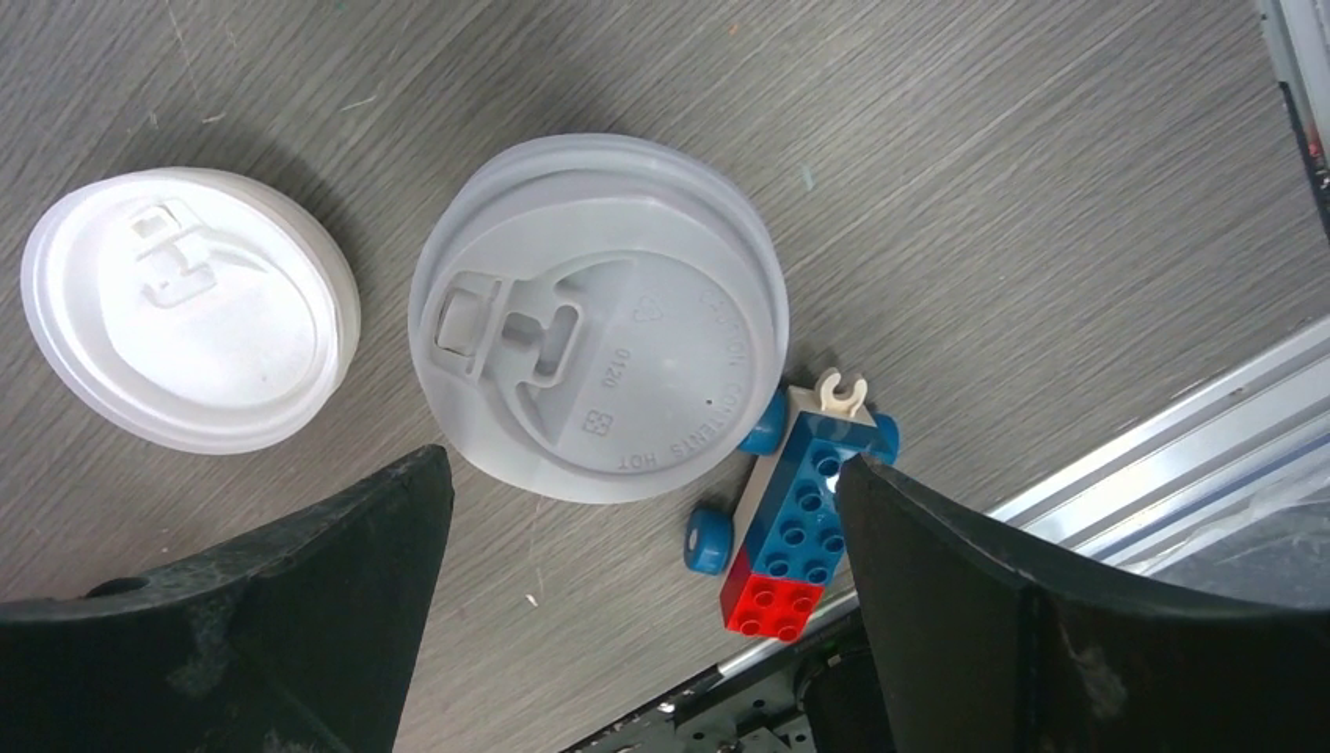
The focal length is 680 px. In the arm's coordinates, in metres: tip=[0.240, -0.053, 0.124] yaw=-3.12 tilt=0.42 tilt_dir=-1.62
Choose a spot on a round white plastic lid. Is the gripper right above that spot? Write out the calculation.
Round white plastic lid: pixel (192, 305)
Spot straight below the gripper: (642, 438)
Error right in the image ≈ -0.145 m
Error up in the image ≈ 0.009 m
Image right, in the arm's axes = (cos(yaw), sin(yaw)) = (cos(-3.12), sin(-3.12)) = (-1.000, -0.022)
Image up, in the arm's axes = (-sin(yaw), cos(yaw)) = (0.022, -1.000)
Move = error right * image right + error up * image up = -0.145 * (-1.000, -0.022) + 0.009 * (0.022, -1.000) = (0.145, -0.006) m
New position = tip + move = (0.240, -0.053) + (0.145, -0.006) = (0.385, -0.059) m
Length of the move = sqrt(0.145^2 + (-0.006)^2) = 0.145 m
Lined up (within 0.02 m)? 0.145 >= 0.02, so no
